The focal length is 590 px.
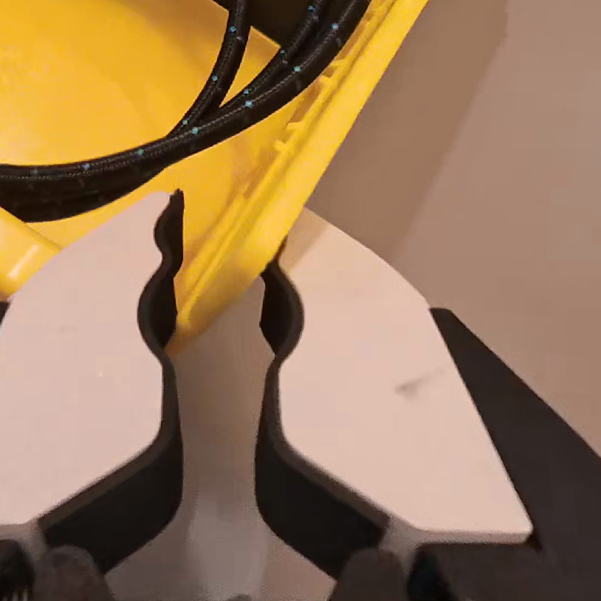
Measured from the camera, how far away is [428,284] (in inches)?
8.91

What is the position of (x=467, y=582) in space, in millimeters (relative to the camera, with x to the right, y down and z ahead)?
(16, 27, 65)

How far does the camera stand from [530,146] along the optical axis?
0.267 metres

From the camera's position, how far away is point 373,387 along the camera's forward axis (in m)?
0.084

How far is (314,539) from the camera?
0.255 ft

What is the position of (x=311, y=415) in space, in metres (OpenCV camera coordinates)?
(0.001, 0.014, 0.079)

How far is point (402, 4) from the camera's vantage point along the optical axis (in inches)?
5.41

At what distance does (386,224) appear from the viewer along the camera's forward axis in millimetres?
228

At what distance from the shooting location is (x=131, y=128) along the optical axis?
0.199 metres

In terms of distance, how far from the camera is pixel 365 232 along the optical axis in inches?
8.79

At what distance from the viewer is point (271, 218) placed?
10.6 centimetres
